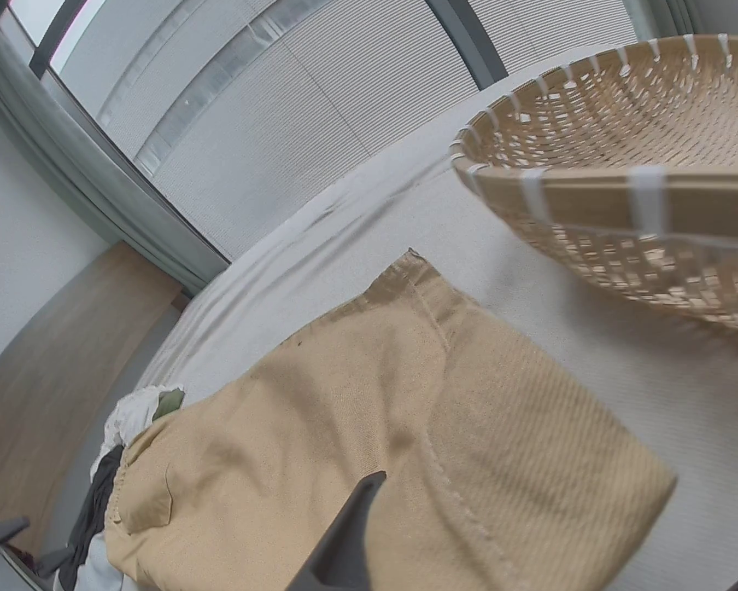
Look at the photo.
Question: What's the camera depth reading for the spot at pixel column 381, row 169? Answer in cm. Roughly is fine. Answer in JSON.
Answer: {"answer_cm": 65}

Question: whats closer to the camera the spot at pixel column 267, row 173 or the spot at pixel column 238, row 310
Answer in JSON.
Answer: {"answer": "spot at pixel column 238, row 310"}

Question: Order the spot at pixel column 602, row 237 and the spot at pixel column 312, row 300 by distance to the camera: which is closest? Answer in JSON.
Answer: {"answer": "spot at pixel column 602, row 237"}

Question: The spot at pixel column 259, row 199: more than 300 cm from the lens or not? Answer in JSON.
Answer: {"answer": false}

